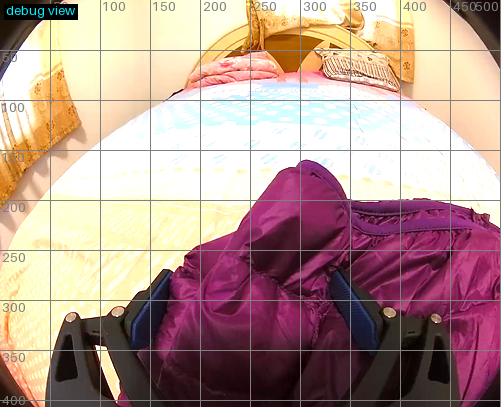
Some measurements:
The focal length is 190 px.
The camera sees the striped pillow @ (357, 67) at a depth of 87.1 centimeters.
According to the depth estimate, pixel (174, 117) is 50.1 centimeters from the camera.
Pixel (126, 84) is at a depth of 121.1 centimeters.
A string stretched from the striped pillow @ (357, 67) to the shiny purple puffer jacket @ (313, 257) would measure 144.5 centimeters.
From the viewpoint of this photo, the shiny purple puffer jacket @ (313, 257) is 9.3 centimeters away.
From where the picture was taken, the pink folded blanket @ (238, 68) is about 92.3 centimeters away.
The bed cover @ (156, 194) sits 22.6 centimeters from the camera.
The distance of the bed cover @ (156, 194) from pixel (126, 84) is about 189.2 centimeters.
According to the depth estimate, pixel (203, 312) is 7.1 centimeters from the camera.
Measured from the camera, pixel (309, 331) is 7.8 centimeters away.
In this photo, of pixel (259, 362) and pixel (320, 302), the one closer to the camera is pixel (259, 362).
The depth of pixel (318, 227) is 8.9 centimeters.
